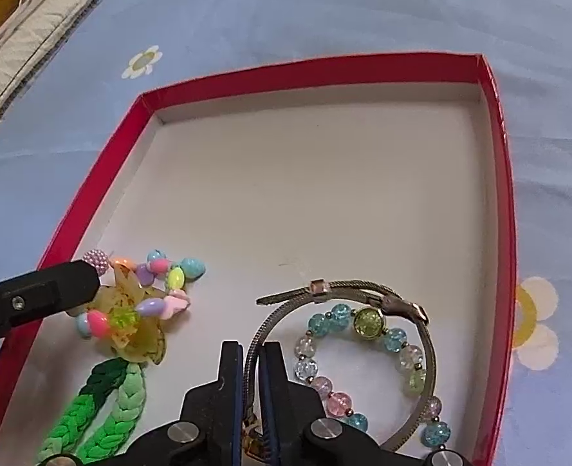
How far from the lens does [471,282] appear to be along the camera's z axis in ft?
0.449

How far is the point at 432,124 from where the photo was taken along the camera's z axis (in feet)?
0.588

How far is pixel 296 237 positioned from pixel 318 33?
0.162m

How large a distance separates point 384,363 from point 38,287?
0.131 metres

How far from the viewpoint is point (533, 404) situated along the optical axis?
10.6 cm

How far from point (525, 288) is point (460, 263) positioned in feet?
0.092

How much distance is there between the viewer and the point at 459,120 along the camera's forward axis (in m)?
0.175

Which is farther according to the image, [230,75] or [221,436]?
[230,75]

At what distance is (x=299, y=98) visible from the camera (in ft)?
0.709

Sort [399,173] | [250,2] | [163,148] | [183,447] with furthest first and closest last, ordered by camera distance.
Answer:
[250,2]
[163,148]
[399,173]
[183,447]

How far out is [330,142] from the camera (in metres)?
0.195

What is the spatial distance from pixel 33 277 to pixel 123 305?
1.56 inches

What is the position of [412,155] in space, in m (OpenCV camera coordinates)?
(0.058, -0.036, 0.175)

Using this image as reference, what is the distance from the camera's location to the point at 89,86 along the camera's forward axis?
0.350 meters

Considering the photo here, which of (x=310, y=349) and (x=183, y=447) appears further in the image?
(x=310, y=349)

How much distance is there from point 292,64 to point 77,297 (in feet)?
0.521

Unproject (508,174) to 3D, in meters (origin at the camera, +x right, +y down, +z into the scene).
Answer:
(0.078, -0.021, 0.123)

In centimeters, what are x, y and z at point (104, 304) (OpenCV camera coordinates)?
(-7.6, 3.0, 15.3)

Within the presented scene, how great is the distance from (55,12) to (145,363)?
0.615 m

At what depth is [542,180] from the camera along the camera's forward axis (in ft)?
0.478

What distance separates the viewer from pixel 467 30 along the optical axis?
0.205 meters

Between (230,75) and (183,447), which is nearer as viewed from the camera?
(183,447)

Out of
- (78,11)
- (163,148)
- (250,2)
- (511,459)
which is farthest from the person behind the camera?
(78,11)
